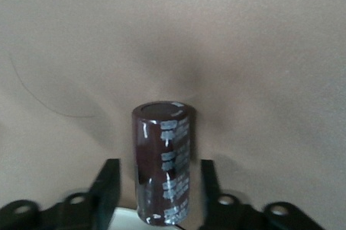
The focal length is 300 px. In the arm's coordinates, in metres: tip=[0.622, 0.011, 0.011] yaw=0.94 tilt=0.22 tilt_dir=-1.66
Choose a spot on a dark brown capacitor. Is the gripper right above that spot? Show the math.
Dark brown capacitor: pixel (164, 154)
Spot straight below the gripper: (158, 185)
Error right in the image: about 0.007 m
Error up in the image: about 0.025 m
Image right, in the arm's axes = (cos(yaw), sin(yaw)) = (cos(0.94), sin(0.94)) = (0.590, 0.808)
Image up, in the arm's axes = (-sin(yaw), cos(yaw)) = (-0.808, 0.590)
Move = error right * image right + error up * image up = 0.007 * (0.590, 0.808) + 0.025 * (-0.808, 0.590) = (-0.016, 0.020) m
Goal = tip + move = (0.622, 0.011) + (-0.016, 0.020) = (0.606, 0.031) m
Distance to move = sqrt((-0.016)^2 + 0.020^2) = 0.026 m
Lined up (within 0.02 m)? 0.026 >= 0.02, so no
